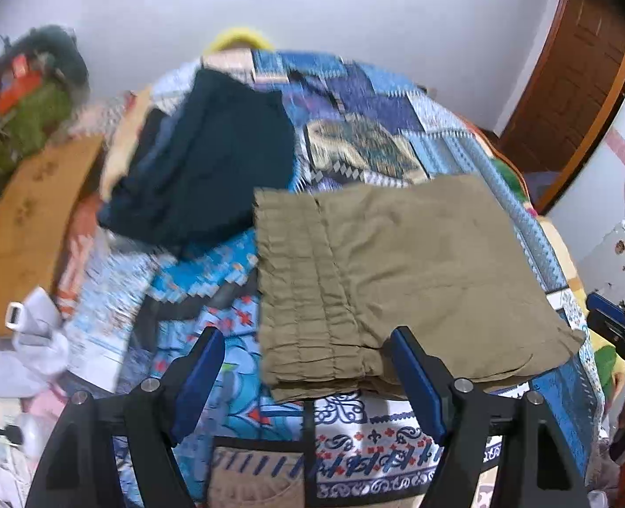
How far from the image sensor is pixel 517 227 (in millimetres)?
351

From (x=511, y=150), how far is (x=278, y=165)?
2.337 m

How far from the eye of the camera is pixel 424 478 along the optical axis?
9.9 cm

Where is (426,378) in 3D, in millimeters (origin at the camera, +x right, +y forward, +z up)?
(39, 79, -42)

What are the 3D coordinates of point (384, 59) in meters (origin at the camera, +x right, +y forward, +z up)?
(0.431, 1.258, 1.156)

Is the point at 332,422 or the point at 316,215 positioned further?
the point at 316,215

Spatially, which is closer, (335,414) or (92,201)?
(335,414)

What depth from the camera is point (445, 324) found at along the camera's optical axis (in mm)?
150

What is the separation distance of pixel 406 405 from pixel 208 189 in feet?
1.050

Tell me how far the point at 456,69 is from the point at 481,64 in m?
0.249

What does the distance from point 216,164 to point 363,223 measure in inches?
9.50

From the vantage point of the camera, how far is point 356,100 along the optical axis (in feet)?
1.838

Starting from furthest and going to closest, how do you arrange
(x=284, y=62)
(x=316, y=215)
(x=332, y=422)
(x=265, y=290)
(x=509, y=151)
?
1. (x=509, y=151)
2. (x=284, y=62)
3. (x=316, y=215)
4. (x=265, y=290)
5. (x=332, y=422)

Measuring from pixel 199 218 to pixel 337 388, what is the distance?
256 mm

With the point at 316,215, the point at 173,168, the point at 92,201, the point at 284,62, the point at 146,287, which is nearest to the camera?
the point at 316,215

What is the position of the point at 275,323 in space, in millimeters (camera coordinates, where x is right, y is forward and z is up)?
(-21, 149, -39)

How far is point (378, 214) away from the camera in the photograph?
0.216 meters

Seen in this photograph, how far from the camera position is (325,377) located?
13.1 cm

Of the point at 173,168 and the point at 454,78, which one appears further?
the point at 454,78

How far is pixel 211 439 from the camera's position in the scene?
0.442 ft

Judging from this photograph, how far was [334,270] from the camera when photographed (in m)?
0.177

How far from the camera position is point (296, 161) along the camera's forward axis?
1.128 feet

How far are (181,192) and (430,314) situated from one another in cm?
30.7
